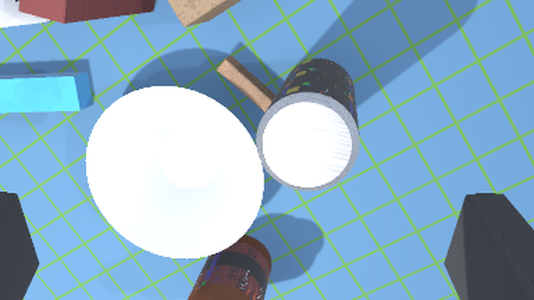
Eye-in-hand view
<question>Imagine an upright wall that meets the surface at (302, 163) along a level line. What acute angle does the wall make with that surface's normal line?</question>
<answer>Around 0°.</answer>
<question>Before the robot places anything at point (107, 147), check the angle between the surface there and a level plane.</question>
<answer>Around 48°.</answer>
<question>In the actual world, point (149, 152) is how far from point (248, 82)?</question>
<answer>Around 10 centimetres.</answer>
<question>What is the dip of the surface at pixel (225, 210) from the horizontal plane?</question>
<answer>Around 47°.</answer>
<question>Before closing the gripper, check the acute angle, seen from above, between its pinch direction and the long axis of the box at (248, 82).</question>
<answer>Around 40°.</answer>
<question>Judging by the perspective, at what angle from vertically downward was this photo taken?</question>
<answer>Around 20°.</answer>
